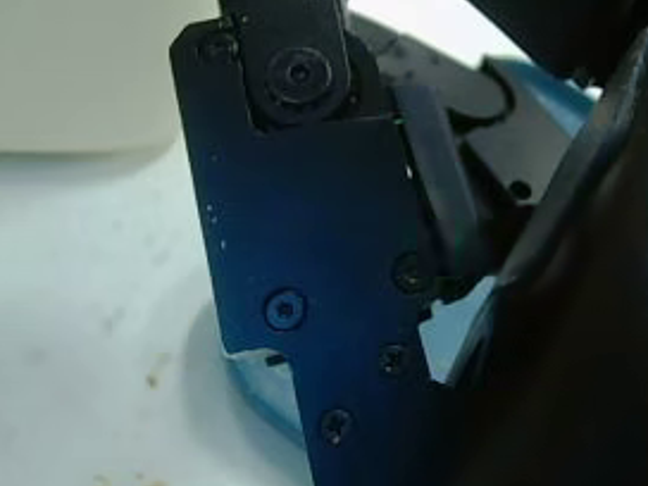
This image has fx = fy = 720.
dist the spot at (165, 84) to the spot at (296, 320) (inches)? No need to be exact. Format: JSON
Answer:
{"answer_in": 7}
What distance separates the spot at (125, 70) from the camera (inches)? No need to be exact. Format: JSON
Answer:
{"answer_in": 8}
Find the depth of the spot at (184, 294). Give it in inches. No need to be exact. Format: JSON
Answer:
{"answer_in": 9}
Along the viewing direction, how far away is the spot at (291, 210) (inches)? No need to be exact. Format: JSON
Answer:
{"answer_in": 3}
From the camera, how far is the spot at (165, 84) (inches)? No need to be exact. Format: JSON
Answer:
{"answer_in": 9}
